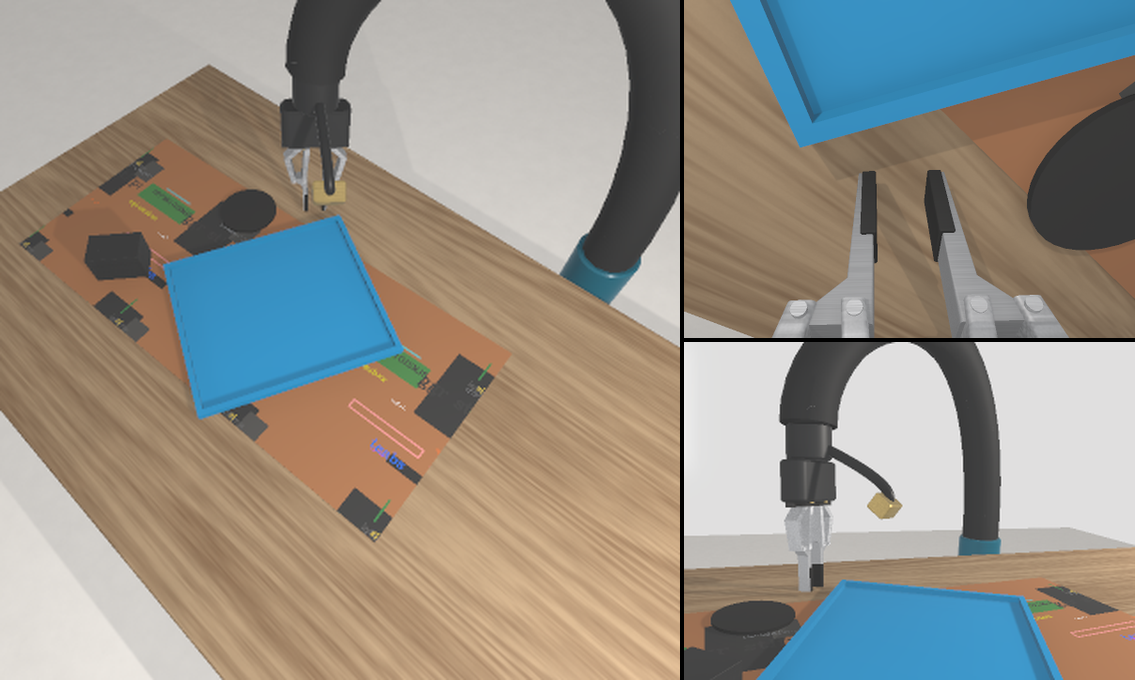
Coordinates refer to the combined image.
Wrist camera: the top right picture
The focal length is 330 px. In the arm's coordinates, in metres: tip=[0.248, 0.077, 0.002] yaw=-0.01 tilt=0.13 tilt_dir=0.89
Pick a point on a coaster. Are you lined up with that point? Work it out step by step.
Coaster: pixel (1112, 173)
Going straight down, the gripper lands at: (899, 179)
Gap right in the picture ≈ 0.097 m
Gap up in the picture ≈ 0.000 m
Picture right, in the arm's axes = (cos(yaw), sin(yaw)) = (cos(-0.01), sin(-0.01)) = (1.000, -0.010)
Picture up, in the arm's axes = (-sin(yaw), cos(yaw)) = (0.010, 1.000)
Move = gap right × picture right + gap up × picture up = 0.097 × (1.000, -0.010) + 0.000 × (0.010, 1.000) = (0.097, -0.001) m
Target = tip + move = (0.248, 0.077) + (0.097, -0.001) = (0.345, 0.076) m
Length of the move = √(0.097² + (-0.001)²) = 0.097 m
Lined up (within 0.02 m)? 0.097 ≥ 0.02, so no
